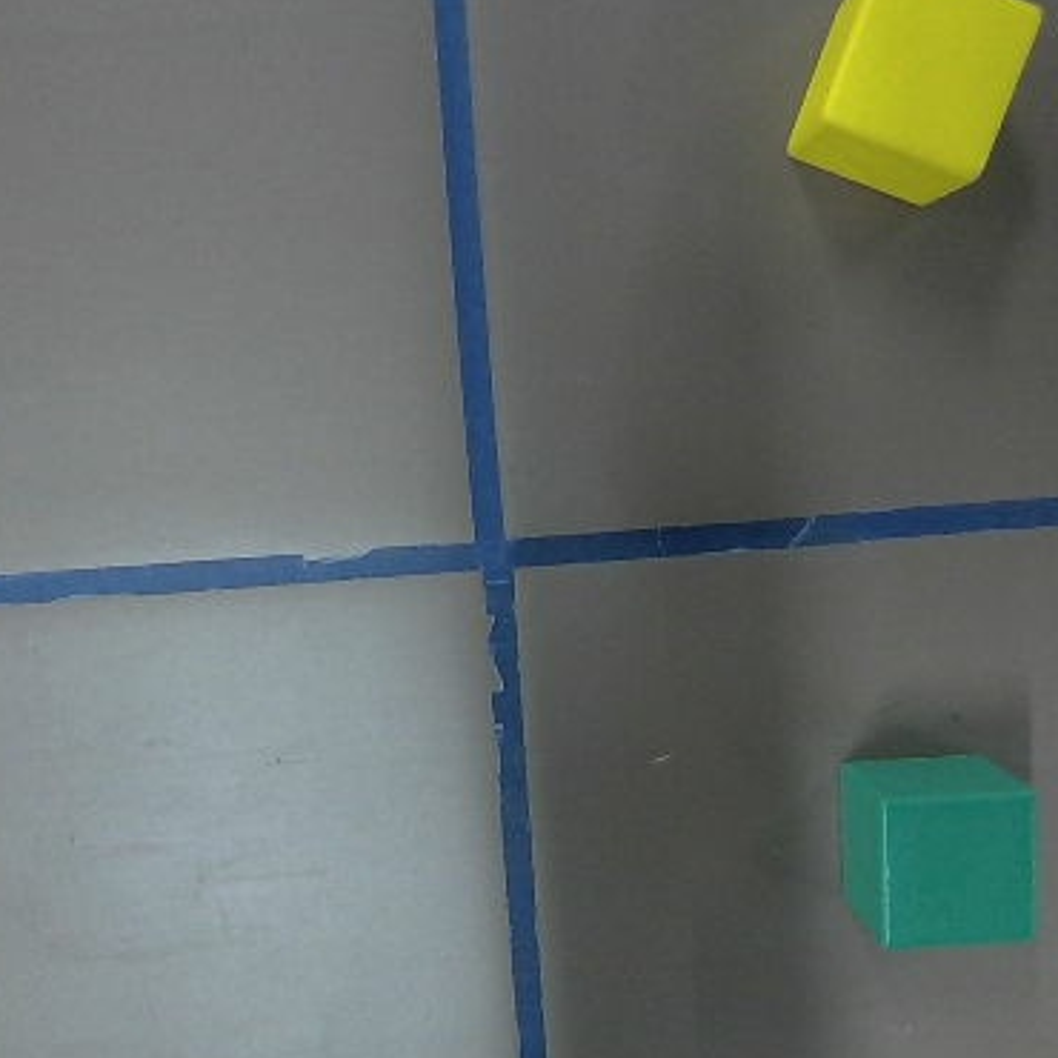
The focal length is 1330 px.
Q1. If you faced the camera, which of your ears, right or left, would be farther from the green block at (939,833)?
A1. right

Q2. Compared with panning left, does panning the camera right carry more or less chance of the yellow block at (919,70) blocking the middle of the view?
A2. more

